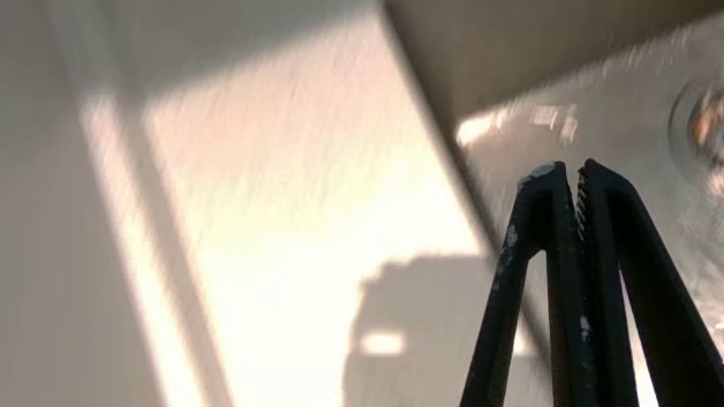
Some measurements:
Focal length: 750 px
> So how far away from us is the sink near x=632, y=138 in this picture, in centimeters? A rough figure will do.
64
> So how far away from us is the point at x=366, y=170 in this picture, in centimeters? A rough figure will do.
40
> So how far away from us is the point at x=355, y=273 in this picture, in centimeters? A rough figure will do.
38
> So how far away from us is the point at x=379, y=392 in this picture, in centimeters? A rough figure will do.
36
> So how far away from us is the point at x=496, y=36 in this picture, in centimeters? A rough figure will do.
54
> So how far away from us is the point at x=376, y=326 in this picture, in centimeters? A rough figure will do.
37
